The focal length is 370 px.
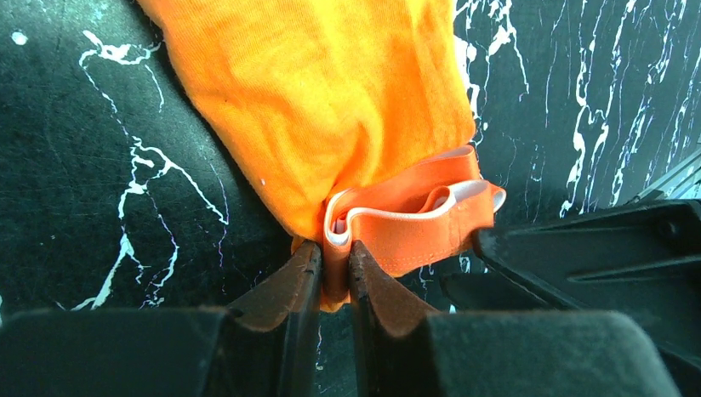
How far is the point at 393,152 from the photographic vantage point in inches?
5.49

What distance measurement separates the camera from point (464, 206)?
5.74 inches

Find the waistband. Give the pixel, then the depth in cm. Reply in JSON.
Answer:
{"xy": [411, 215], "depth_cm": 14.2}

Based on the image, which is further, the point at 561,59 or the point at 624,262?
the point at 561,59

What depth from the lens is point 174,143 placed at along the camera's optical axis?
113 millimetres

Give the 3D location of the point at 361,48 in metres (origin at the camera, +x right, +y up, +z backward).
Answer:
(0.004, 0.050, -0.123)

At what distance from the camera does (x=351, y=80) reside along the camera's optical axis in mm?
125

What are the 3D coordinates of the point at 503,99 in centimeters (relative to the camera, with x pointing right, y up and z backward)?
(8.8, 5.7, -21.3)

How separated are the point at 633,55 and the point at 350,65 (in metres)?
0.308

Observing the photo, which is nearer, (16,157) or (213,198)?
(16,157)

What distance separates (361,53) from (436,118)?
0.037 meters

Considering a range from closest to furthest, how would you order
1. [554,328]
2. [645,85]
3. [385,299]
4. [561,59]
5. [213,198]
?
1. [554,328]
2. [385,299]
3. [213,198]
4. [561,59]
5. [645,85]

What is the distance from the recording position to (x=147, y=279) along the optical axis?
120mm

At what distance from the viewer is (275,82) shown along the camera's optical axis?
0.349 ft

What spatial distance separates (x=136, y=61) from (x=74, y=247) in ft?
0.187

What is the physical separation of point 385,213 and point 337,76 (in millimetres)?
53

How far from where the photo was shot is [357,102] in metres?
0.126

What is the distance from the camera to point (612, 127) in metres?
0.327
